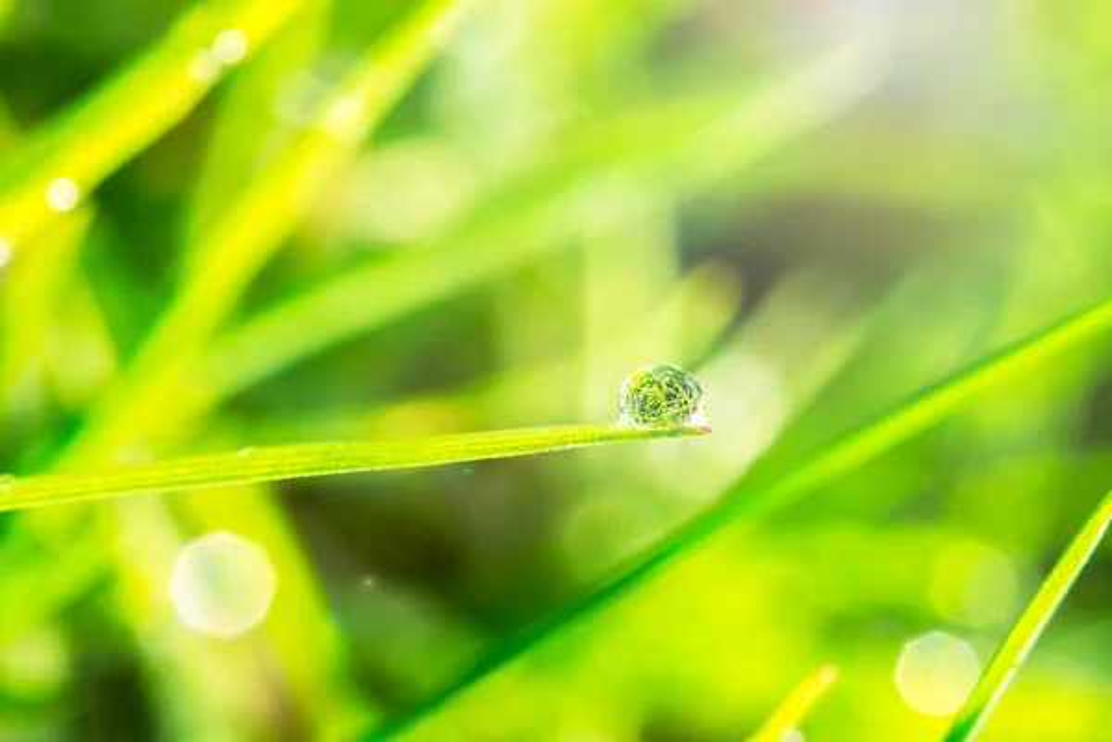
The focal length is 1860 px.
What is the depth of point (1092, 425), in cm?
9.4
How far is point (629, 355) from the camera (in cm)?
8.9
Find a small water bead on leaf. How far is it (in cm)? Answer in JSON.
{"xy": [660, 397], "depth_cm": 6.2}
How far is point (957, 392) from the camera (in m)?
0.062
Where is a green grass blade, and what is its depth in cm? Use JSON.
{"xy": [540, 219], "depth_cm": 8.6}
